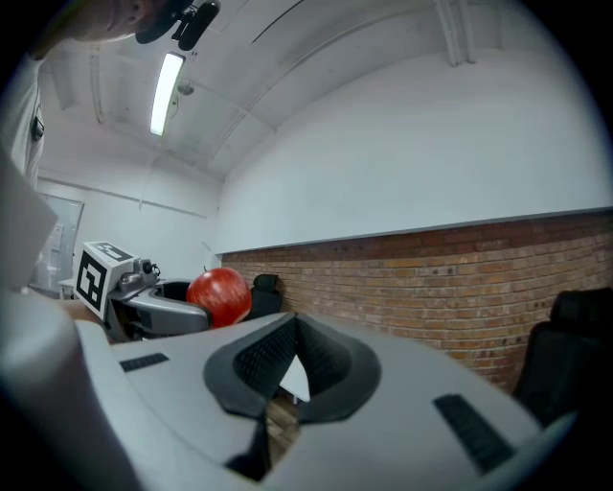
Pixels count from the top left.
(1) What is the distance between the camera and point (x=191, y=176)?
Options: 8.516 metres | 2.192 metres | 4.321 metres | 1.112 metres
Solution: 2.192 metres
(2) What is the distance between the camera and point (x=297, y=198)?
Options: 1.188 metres | 0.437 metres | 0.721 metres
Solution: 1.188 metres
(3) What is the distance between the camera and point (x=397, y=305)?
Options: 1.498 metres | 0.736 metres | 0.178 metres | 0.362 metres
Solution: 0.736 metres
(4) What is the distance between the camera and point (x=214, y=313)?
Options: 0.127 metres | 0.226 metres | 0.707 metres | 0.399 metres
Solution: 0.127 metres
(5) What is the distance between the camera and point (x=397, y=269)?
Options: 1.448 metres | 0.773 metres
Solution: 0.773 metres
(6) What is the distance between the camera and point (x=403, y=205)?
Options: 0.316 metres | 0.674 metres | 0.148 metres
Solution: 0.674 metres
